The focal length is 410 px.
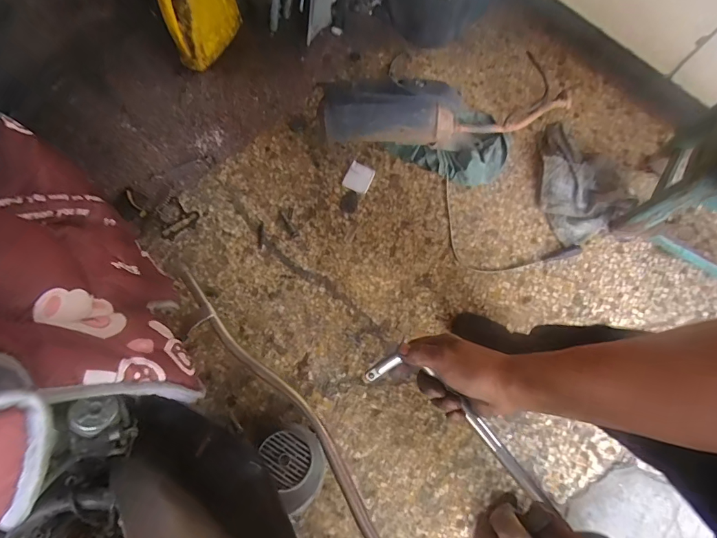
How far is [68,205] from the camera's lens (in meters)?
0.64

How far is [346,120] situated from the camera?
3.488 ft

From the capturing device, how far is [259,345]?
99.5 centimetres

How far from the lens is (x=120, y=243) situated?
2.310 feet

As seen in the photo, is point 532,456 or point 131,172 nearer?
point 532,456

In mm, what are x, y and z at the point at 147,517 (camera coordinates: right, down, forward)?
(-231, 273, 454)

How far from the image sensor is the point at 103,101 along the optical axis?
3.883ft

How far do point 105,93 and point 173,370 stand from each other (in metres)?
1.03

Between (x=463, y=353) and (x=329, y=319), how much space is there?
62.4cm

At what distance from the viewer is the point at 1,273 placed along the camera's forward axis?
0.44 m

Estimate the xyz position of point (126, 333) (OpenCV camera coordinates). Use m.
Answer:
(-0.302, 0.084, 0.538)

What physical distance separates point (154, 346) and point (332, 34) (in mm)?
1058

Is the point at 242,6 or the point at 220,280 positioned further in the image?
the point at 242,6

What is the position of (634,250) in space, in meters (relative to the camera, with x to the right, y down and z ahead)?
(0.695, -0.046, 1.043)

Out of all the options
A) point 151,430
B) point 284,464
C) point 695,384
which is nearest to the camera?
point 695,384

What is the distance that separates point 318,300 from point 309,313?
0.129ft

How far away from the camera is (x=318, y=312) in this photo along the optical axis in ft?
3.33

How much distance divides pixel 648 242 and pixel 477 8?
78.2 cm

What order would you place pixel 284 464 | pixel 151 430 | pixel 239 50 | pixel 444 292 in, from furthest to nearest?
1. pixel 239 50
2. pixel 444 292
3. pixel 284 464
4. pixel 151 430

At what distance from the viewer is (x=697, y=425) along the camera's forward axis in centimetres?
30.7

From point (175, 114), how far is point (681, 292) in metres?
1.40

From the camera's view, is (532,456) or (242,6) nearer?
(532,456)

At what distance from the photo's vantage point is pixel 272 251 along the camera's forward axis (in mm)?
1060
